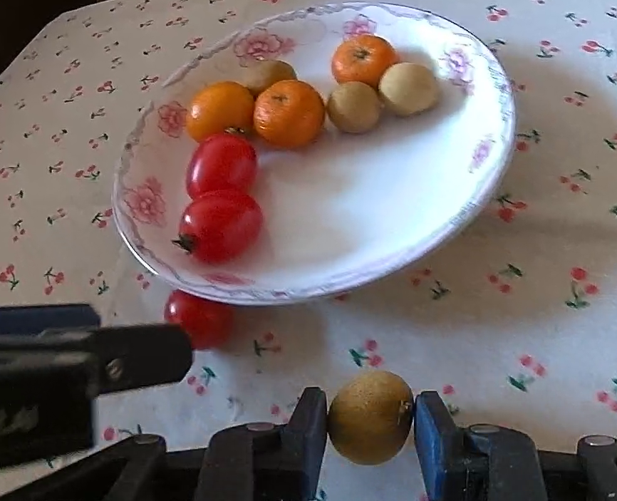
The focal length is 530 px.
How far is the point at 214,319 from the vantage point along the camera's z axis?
205 mm

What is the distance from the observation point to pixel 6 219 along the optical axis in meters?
0.303

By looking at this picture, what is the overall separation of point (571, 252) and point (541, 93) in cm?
9.9

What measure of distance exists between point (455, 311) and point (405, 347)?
24 millimetres

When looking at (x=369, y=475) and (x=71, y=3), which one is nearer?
(x=369, y=475)

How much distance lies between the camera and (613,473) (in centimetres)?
7.0

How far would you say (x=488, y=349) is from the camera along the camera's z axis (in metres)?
0.189

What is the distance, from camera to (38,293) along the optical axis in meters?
0.264

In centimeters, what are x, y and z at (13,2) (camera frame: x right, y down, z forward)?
(-32.4, -26.8, 46.5)

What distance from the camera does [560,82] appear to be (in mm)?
251

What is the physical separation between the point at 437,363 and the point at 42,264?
21.8 centimetres

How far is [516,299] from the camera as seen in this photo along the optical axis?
19.6cm

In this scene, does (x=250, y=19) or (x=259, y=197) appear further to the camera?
(x=250, y=19)

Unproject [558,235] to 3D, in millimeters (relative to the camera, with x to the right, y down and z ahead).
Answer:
(104, -7, 205)

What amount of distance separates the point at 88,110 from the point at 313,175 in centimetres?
19.6

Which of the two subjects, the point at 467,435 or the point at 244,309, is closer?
the point at 467,435

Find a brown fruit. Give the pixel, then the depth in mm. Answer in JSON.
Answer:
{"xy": [370, 427], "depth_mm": 132}

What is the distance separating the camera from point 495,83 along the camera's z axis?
21.7 centimetres
